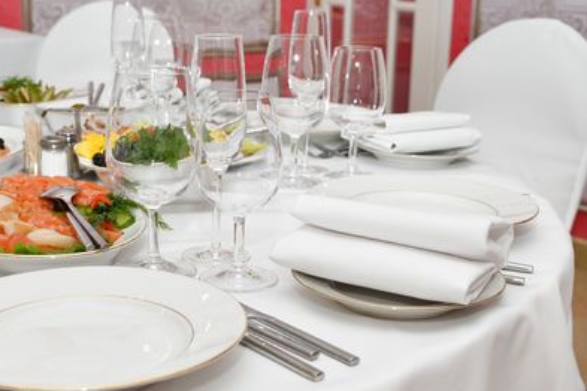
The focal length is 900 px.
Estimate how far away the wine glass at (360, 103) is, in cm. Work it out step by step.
Edge pixels: (357, 44), (357, 173)
Actual span ≈ 20.1 cm
Apparent span = 173 - 44 = 129 px
Depth = focal length × actual span / apparent span = 900 × 20.1 / 129 = 140.2 cm
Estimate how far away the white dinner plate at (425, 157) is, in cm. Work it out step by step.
Edge pixels: (361, 148), (477, 149)
Actual span ≈ 20.5 cm
Apparent span = √((477 - 361)² + (149 - 148)²) = 116 px
Depth = focal length × actual span / apparent span = 900 × 20.5 / 116 = 159.1 cm
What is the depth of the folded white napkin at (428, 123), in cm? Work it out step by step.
Edge pixels: (379, 124), (469, 117)
Actual span ≈ 16.2 cm
Apparent span = √((469 - 379)² + (124 - 117)²) = 90 px
Depth = focal length × actual span / apparent span = 900 × 16.2 / 90 = 162.0 cm
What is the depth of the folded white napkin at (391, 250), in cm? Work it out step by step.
Edge pixels: (279, 238), (504, 265)
Actual span ≈ 23.9 cm
Apparent span = √((504 - 279)² + (265 - 238)²) = 227 px
Depth = focal length × actual span / apparent span = 900 × 23.9 / 227 = 94.8 cm
